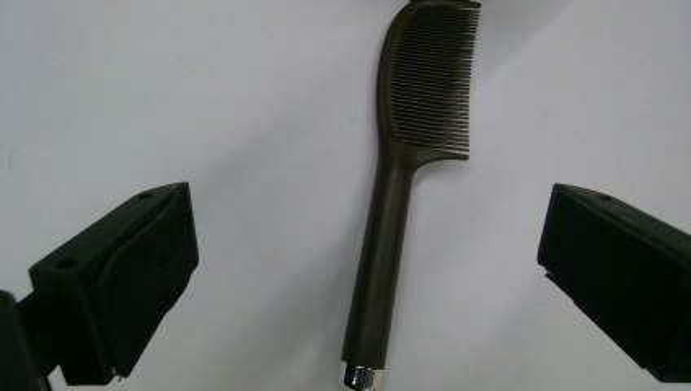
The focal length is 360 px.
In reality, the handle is 1.7 cm wide.
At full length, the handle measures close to 9.5 cm.
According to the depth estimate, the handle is 14.6 cm from the camera.
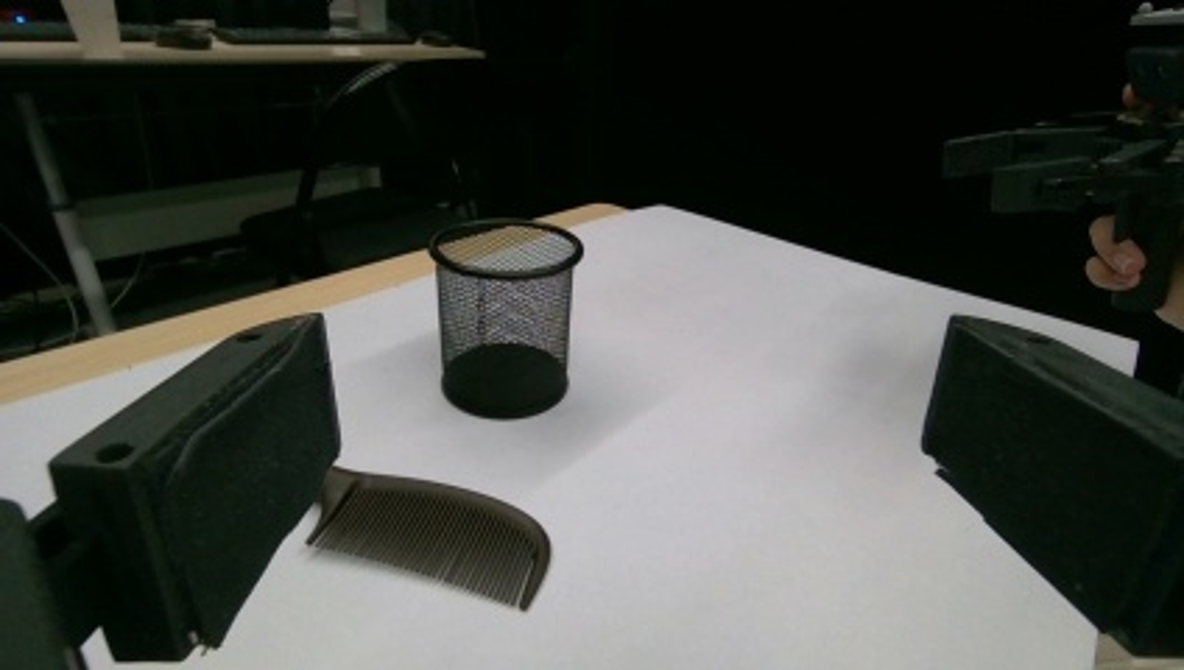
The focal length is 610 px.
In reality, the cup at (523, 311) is 7.5 cm wide.
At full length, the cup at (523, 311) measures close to 12.8 cm.
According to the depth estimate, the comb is 28.5 cm from the camera.
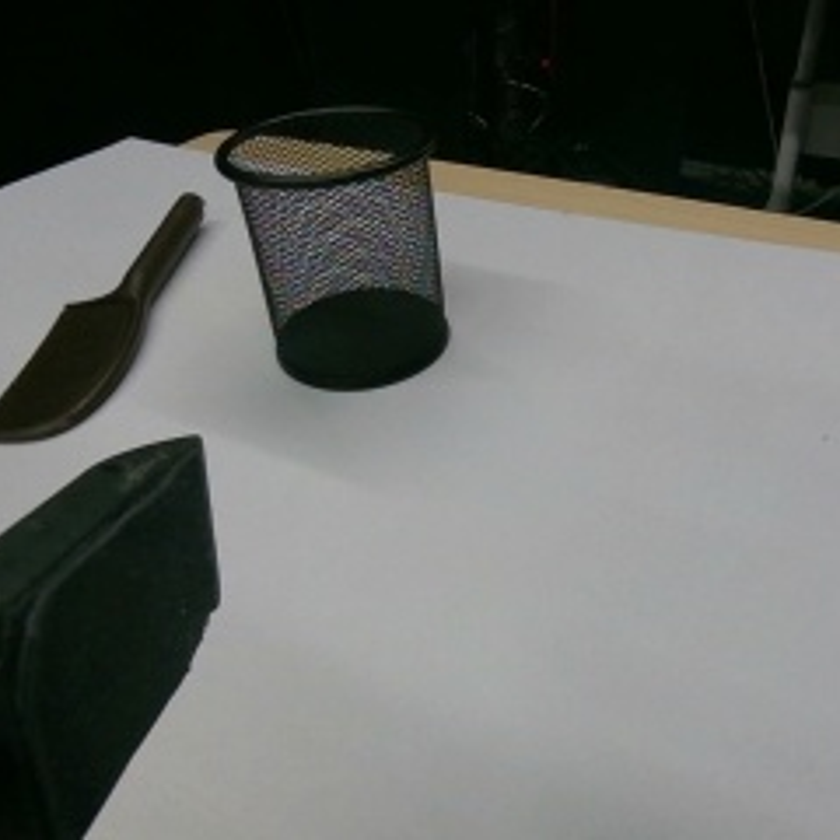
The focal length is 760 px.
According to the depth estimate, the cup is 30.7 cm from the camera.
